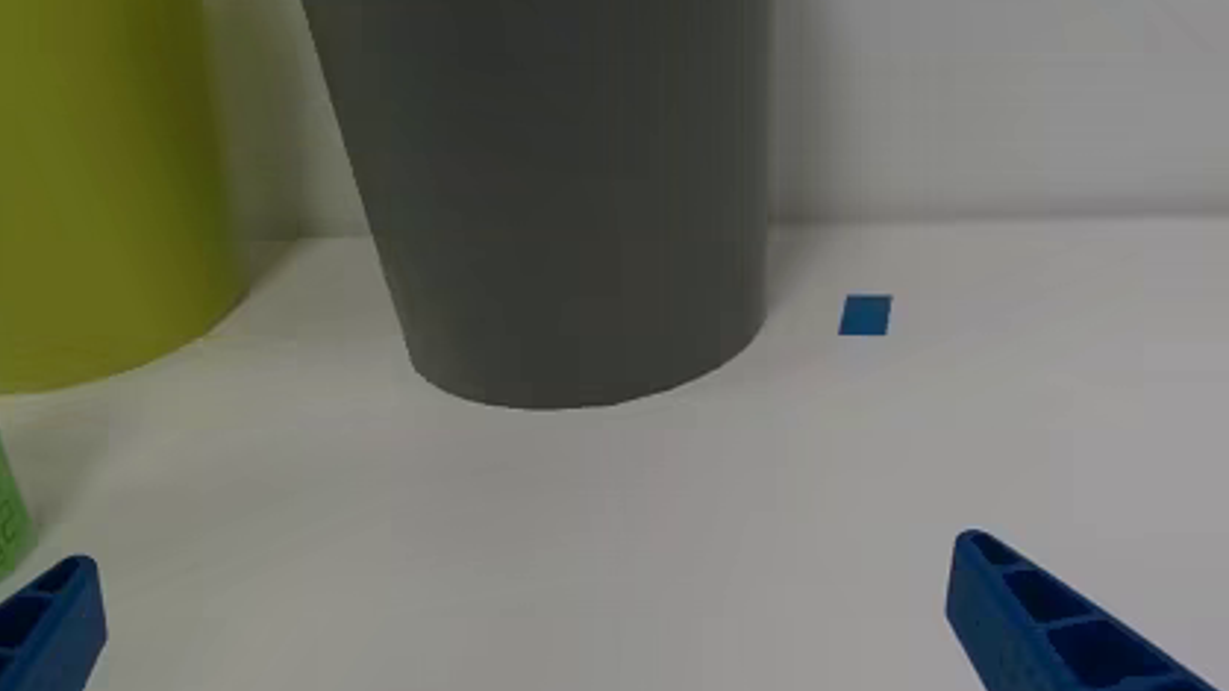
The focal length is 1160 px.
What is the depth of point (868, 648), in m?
0.303
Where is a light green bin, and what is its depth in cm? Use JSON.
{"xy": [51, 113], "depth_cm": 48.1}
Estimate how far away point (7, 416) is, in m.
0.503
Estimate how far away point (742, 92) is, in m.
0.421
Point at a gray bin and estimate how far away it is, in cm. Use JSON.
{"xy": [565, 92], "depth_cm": 38.8}
